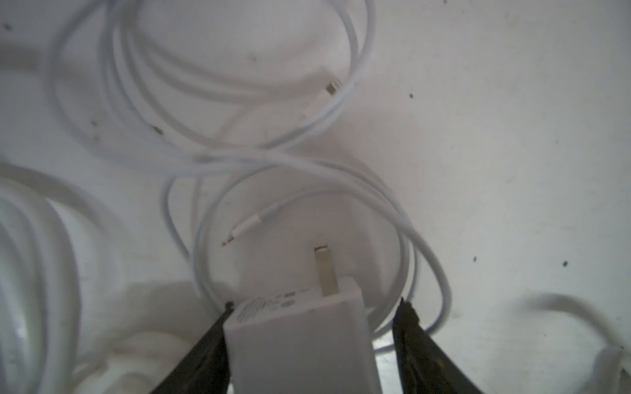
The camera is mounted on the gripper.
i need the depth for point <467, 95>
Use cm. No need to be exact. Estimated at 10cm.
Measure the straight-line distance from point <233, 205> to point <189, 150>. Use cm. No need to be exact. About 3cm, straight-line.
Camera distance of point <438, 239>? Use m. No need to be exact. About 0.11m from the camera.
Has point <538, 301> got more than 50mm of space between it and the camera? yes
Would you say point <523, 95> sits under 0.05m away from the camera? no
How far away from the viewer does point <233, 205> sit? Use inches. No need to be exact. Approximately 4in.
